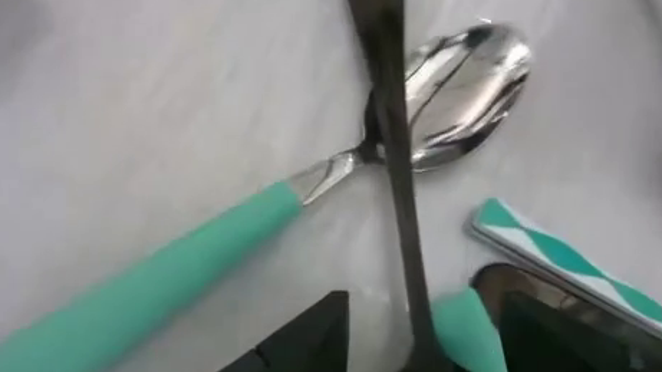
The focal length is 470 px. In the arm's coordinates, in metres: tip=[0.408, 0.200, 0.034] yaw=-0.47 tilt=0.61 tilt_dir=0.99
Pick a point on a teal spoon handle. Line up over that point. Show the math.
Teal spoon handle: pixel (55, 354)
Going straight down, the gripper lands at: (409, 313)
Error right in the picture ≈ -0.088 m
Error up in the picture ≈ -0.012 m
Picture right, in the arm's axes = (cos(yaw), sin(yaw)) = (cos(-0.47), sin(-0.47)) = (0.892, -0.453)
Picture up, in the arm's axes = (-sin(yaw), cos(yaw)) = (0.453, 0.892)
Move = error right × picture right + error up × picture up = -0.088 × (0.892, -0.453) + (-0.012) × (0.453, 0.892) = (-0.084, 0.029) m
Target = tip + move = (0.408, 0.200) + (-0.084, 0.029) = (0.324, 0.229) m
Distance to move = √((-0.084)² + 0.029²) = 0.089 m
Lined up already (within 0.02 m)? 0.089 ≥ 0.02, so no
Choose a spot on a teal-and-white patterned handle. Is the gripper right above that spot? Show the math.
Teal-and-white patterned handle: pixel (514, 234)
Going straight down, the gripper lands at: (409, 313)
Error right in the picture ≈ 0.032 m
Error up in the picture ≈ 0.023 m
Picture right, in the arm's axes = (cos(yaw), sin(yaw)) = (cos(-0.47), sin(-0.47)) = (0.892, -0.453)
Picture up, in the arm's axes = (-sin(yaw), cos(yaw)) = (0.453, 0.892)
Move = error right × picture right + error up × picture up = 0.032 × (0.892, -0.453) + 0.023 × (0.453, 0.892) = (0.039, 0.006) m
Target = tip + move = (0.408, 0.200) + (0.039, 0.006) = (0.447, 0.206) m
Distance to move = √(0.039² + 0.006²) = 0.039 m
Lined up (within 0.02 m)? 0.039 ≥ 0.02, so no
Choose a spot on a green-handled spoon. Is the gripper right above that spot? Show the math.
Green-handled spoon: pixel (467, 72)
Going straight down, the gripper lands at: (409, 313)
Error right in the picture ≈ 0.017 m
Error up in the picture ≈ 0.069 m
Picture right, in the arm's axes = (cos(yaw), sin(yaw)) = (cos(-0.47), sin(-0.47)) = (0.892, -0.453)
Picture up, in the arm's axes = (-sin(yaw), cos(yaw)) = (0.453, 0.892)
Move = error right × picture right + error up × picture up = 0.017 × (0.892, -0.453) + 0.069 × (0.453, 0.892) = (0.046, 0.054) m
Target = tip + move = (0.408, 0.200) + (0.046, 0.054) = (0.454, 0.254) m
Distance to move = √(0.046² + 0.054²) = 0.071 m
Lined up (within 0.02 m)? 0.071 ≥ 0.02, so no
